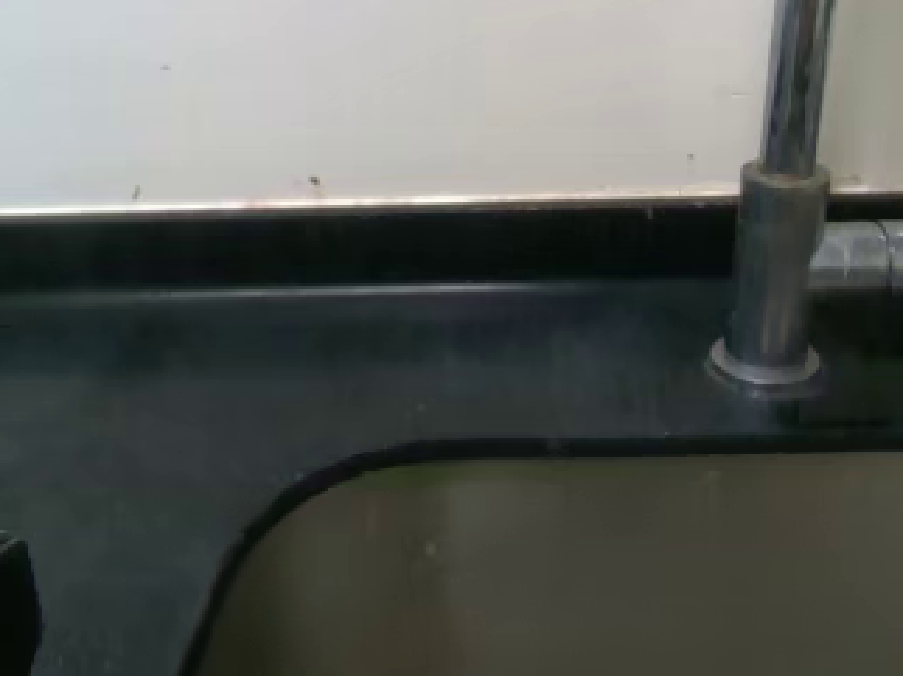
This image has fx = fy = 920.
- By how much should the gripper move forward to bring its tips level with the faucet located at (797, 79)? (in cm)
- Approx. 29 centimeters.
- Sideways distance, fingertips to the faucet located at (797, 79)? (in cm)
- 12 centimeters right.
